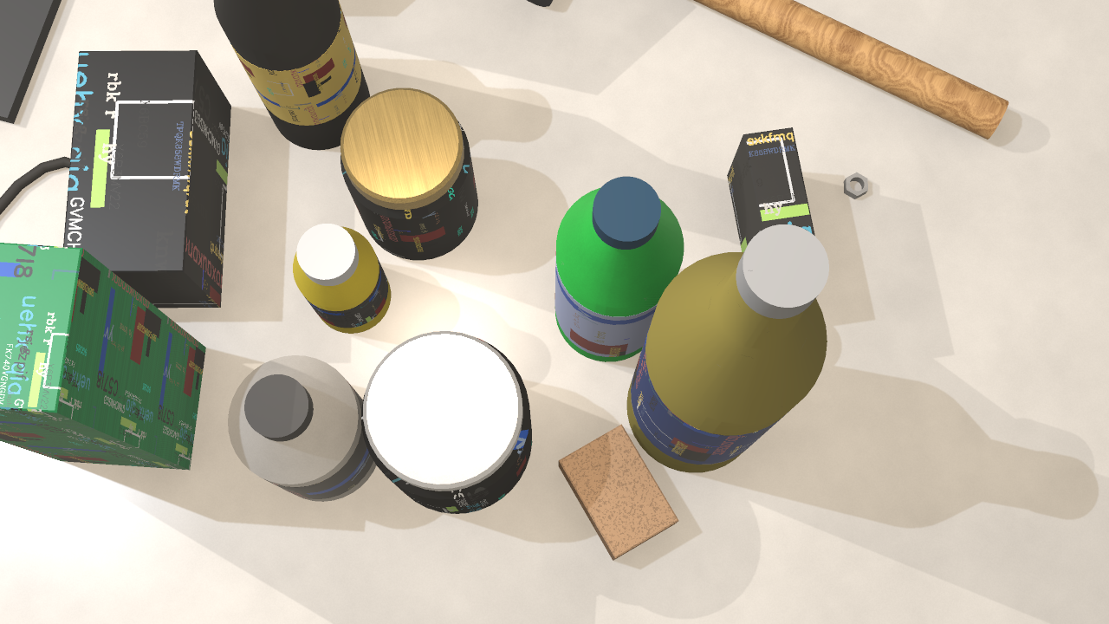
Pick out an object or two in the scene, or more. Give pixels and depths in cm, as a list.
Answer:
- box (151, 172): 69.4 cm
- nut (859, 179): 77.5 cm

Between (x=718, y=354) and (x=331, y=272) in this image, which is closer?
(x=718, y=354)

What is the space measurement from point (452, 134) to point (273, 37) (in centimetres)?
10.1

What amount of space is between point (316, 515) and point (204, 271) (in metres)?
0.15

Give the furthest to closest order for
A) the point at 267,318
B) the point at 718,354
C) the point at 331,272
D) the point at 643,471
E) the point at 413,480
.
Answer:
the point at 267,318 → the point at 643,471 → the point at 331,272 → the point at 413,480 → the point at 718,354

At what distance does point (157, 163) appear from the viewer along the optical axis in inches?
27.38

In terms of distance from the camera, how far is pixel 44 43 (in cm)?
79.7

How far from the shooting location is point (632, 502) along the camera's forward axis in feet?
2.32

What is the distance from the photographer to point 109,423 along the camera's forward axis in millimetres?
601

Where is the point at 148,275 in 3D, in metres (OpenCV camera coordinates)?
(-0.213, -0.019, 0.688)

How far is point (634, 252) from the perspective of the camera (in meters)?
0.59

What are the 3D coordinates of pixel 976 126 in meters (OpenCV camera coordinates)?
(0.247, -0.109, 0.769)

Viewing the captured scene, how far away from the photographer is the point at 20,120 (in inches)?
30.94

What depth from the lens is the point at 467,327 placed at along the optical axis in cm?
75.7

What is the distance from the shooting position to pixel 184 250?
2.246 feet

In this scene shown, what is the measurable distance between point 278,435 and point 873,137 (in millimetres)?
399

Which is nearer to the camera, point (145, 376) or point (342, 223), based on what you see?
point (145, 376)

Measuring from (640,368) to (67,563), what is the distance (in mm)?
344
